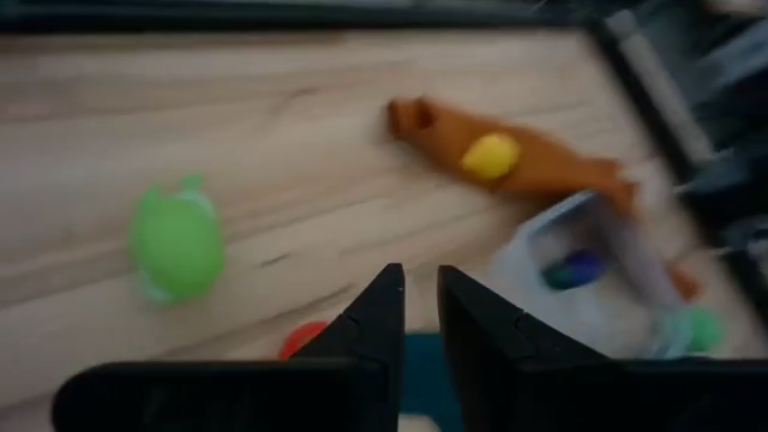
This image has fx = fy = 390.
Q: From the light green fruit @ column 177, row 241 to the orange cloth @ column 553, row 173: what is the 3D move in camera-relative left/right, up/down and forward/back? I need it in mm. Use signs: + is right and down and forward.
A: [293, -60, 168]
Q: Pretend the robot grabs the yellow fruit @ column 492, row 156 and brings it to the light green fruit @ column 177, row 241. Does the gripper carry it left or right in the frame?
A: left
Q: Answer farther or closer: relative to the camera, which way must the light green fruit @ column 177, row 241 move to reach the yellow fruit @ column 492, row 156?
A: farther
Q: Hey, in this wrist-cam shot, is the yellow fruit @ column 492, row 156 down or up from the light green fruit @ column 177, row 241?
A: up
